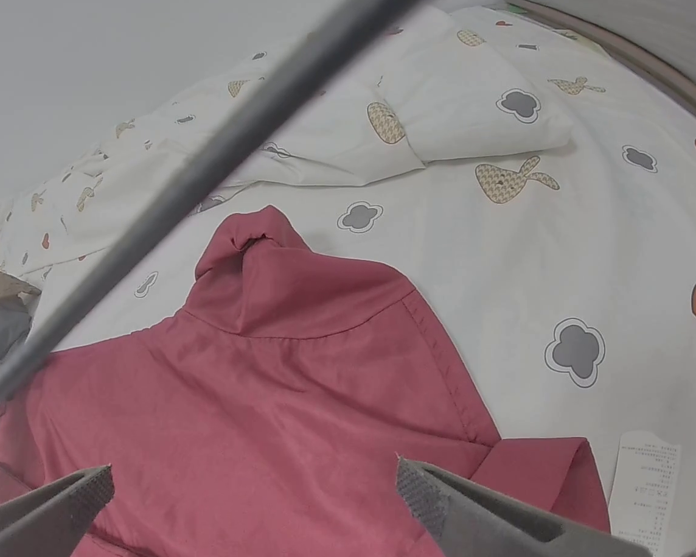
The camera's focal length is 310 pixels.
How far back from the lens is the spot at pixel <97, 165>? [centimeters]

Approximately 60.2 centimeters.

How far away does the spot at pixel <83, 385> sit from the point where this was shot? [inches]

Approximately 10.5 inches.

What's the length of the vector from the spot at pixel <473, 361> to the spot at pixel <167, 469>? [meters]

Approximately 0.249 meters.

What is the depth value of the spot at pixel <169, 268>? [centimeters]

Approximately 37.1 centimeters.

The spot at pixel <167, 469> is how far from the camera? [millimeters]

Approximately 195 millimeters.

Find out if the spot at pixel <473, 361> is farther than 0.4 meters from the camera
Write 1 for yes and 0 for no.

0

